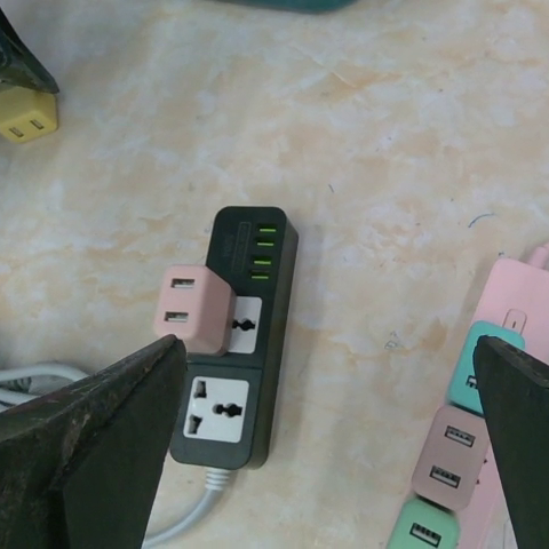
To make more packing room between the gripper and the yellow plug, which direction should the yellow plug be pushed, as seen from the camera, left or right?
Left.
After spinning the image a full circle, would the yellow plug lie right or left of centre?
Left.
